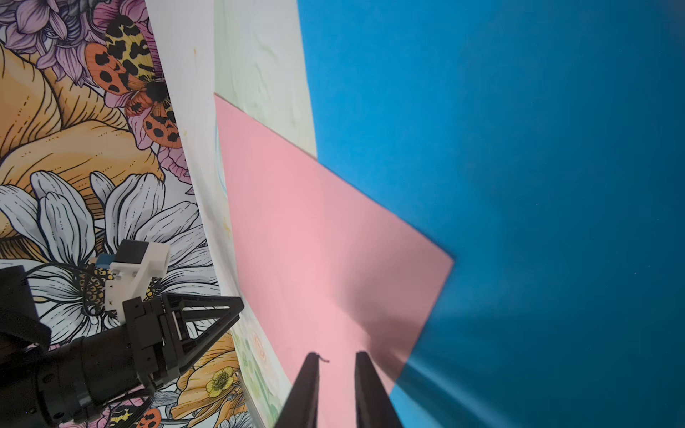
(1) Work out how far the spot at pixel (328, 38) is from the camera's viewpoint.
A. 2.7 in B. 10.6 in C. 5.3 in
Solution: A
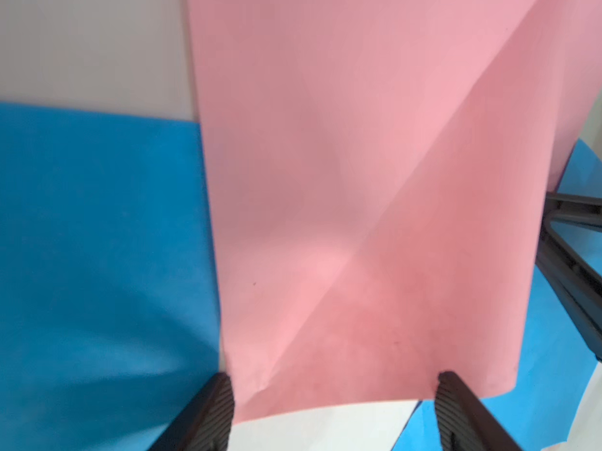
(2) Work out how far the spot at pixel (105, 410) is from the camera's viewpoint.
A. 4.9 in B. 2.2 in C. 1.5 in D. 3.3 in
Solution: D
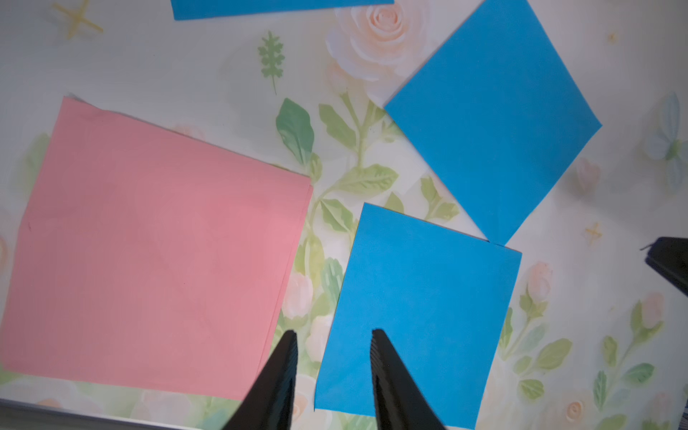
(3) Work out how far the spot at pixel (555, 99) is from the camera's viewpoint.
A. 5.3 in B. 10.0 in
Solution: B
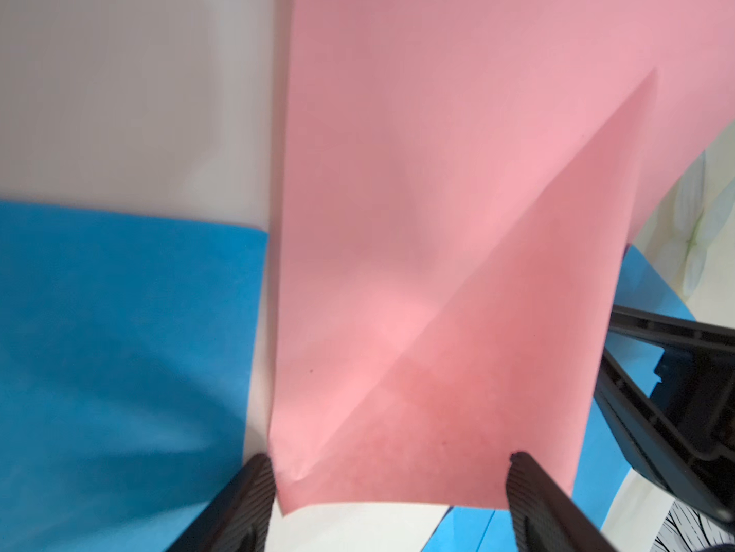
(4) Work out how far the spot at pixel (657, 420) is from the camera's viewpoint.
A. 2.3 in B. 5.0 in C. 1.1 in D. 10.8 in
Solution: B
